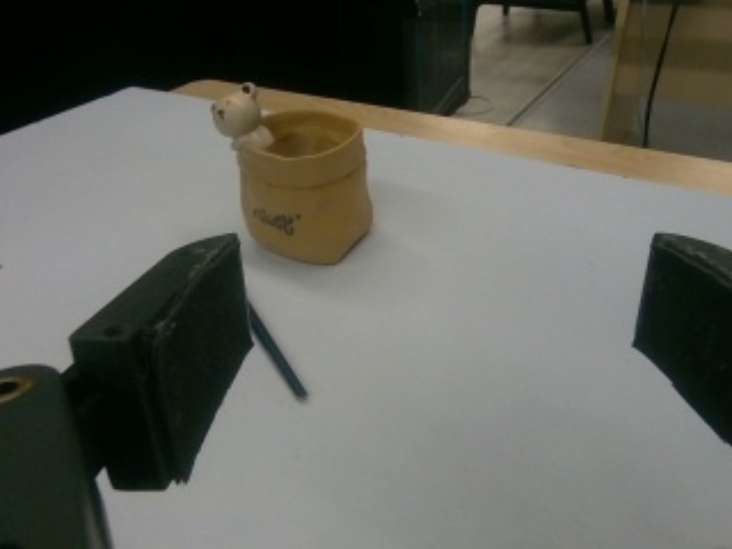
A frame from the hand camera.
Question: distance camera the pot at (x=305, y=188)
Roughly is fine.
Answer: Roughly 29cm.

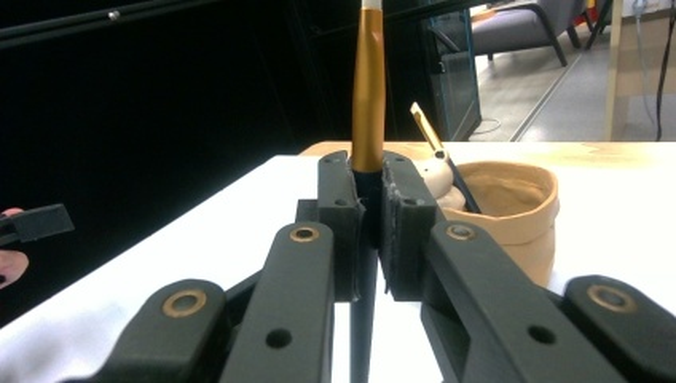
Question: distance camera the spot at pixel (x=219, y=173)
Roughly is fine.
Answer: Roughly 124cm.

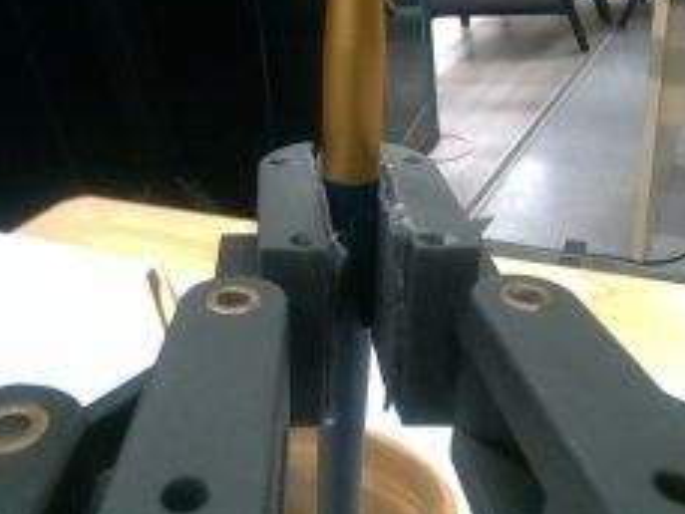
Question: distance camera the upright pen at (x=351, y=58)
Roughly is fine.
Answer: Roughly 10cm.

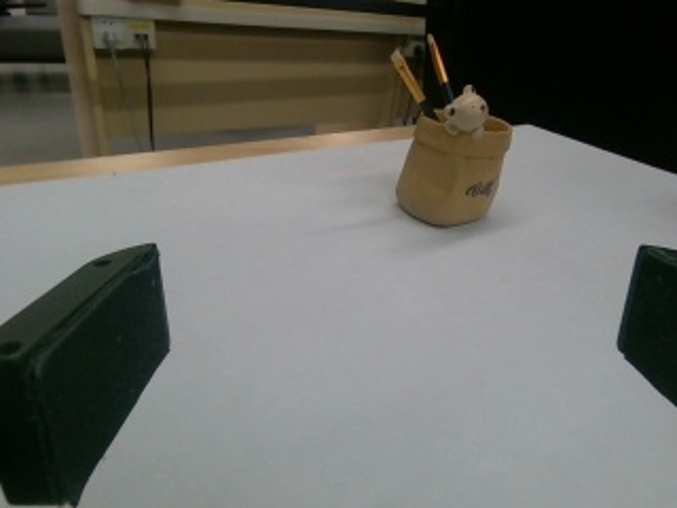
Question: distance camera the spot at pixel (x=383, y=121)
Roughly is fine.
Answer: Roughly 201cm.

